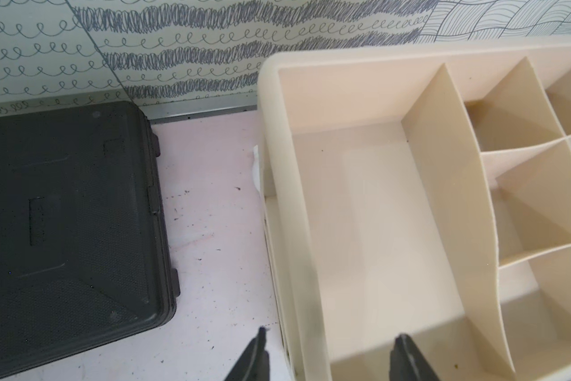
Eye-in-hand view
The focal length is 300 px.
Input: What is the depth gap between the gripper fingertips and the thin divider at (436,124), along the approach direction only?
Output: Estimated 0.103 metres.
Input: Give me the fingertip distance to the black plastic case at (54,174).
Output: It's 0.343 metres.
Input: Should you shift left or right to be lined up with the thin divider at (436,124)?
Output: Right, no doubt.
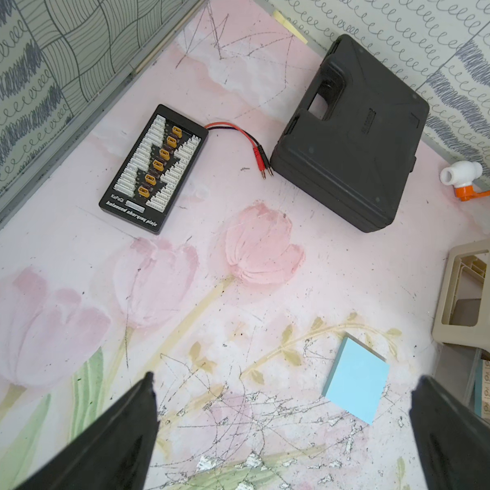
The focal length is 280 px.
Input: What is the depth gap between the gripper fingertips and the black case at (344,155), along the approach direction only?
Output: Estimated 0.312 metres.
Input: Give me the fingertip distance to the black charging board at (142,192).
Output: It's 0.291 metres.
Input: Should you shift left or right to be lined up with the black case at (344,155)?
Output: Right, no doubt.
